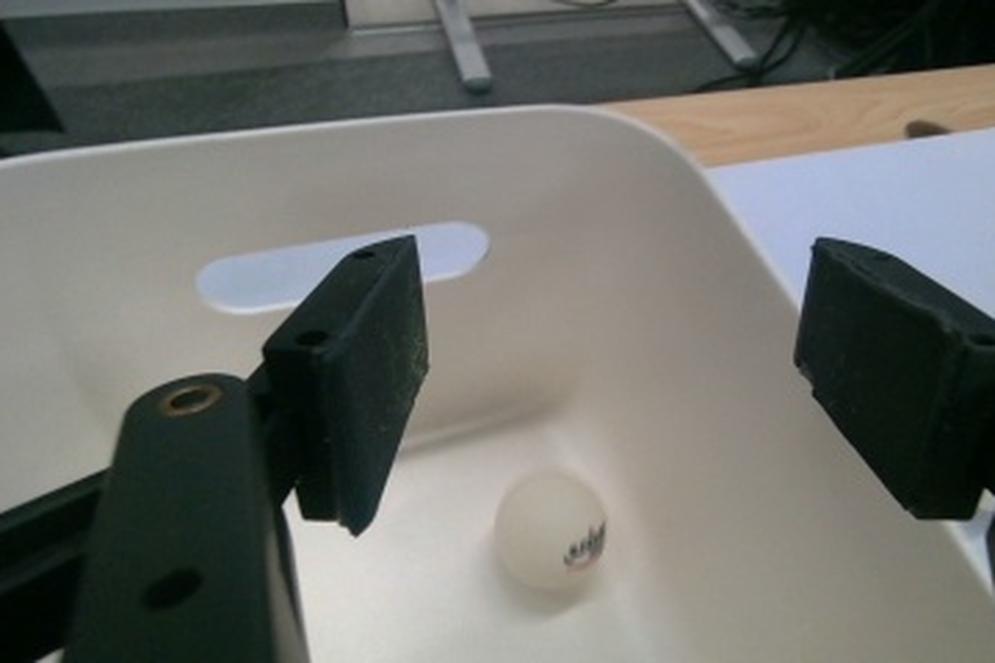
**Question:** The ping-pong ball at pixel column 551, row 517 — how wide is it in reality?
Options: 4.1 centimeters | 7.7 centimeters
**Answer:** 4.1 centimeters

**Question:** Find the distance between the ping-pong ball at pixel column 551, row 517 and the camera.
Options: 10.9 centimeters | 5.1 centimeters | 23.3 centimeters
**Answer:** 23.3 centimeters

